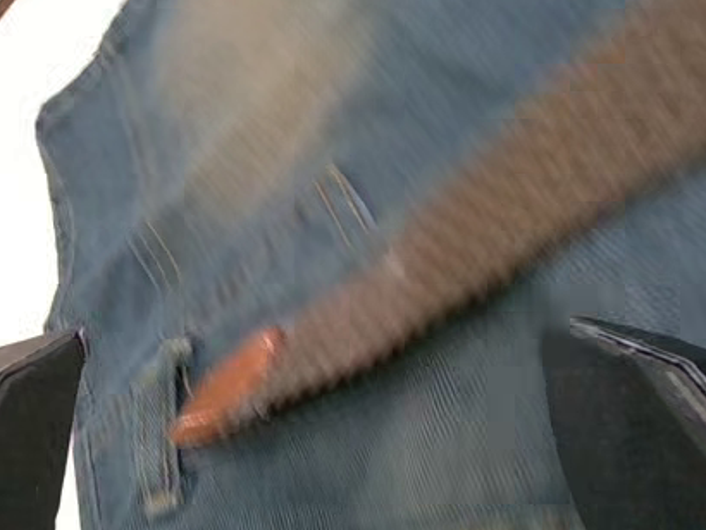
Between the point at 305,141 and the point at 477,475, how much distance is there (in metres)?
0.124

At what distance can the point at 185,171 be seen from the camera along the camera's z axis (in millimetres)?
261

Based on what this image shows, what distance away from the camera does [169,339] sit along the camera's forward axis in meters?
0.221

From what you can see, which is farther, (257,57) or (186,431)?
(257,57)

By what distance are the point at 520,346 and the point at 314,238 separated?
0.081 meters

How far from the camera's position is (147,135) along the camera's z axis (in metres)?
0.311

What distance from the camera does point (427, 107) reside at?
17.0 centimetres

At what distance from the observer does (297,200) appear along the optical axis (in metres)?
0.199

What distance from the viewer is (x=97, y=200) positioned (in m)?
0.325

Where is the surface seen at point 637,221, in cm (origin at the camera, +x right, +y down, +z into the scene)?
(4.5, -0.7, 11.1)

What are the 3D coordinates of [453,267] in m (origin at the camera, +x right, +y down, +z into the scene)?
(0.018, 0.001, 0.127)

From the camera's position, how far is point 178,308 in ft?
0.745

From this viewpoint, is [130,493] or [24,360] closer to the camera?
[24,360]

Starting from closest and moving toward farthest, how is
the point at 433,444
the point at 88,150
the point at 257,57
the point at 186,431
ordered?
the point at 433,444, the point at 186,431, the point at 257,57, the point at 88,150

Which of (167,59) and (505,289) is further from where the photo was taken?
(167,59)

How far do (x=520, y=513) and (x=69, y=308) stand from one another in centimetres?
24.3

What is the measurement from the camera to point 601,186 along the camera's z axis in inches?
4.52

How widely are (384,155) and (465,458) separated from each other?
0.086 meters

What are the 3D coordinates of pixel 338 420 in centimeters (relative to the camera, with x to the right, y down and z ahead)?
(-0.3, 3.3, 14.1)

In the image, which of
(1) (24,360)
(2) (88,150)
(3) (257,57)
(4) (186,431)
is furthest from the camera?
(2) (88,150)

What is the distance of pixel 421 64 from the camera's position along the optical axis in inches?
7.00

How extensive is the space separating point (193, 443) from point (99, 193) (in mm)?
199
